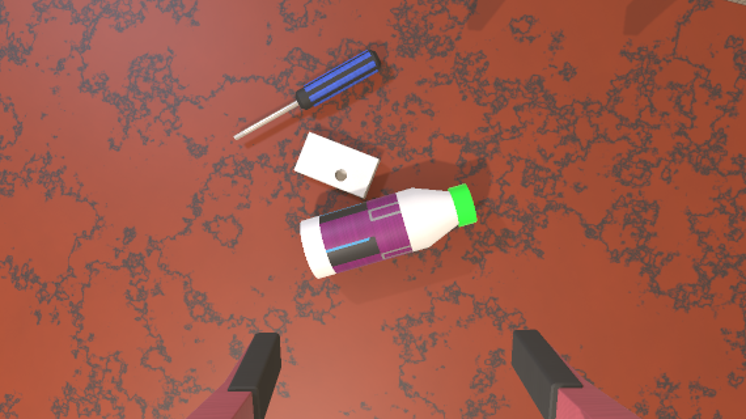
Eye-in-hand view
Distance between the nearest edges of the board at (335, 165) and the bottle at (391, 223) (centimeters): 0.7
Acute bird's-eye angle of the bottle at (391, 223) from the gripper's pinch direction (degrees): 15
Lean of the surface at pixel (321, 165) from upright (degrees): 90
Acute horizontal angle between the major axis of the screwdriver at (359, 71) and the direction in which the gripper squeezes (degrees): 27
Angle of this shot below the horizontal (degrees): 84
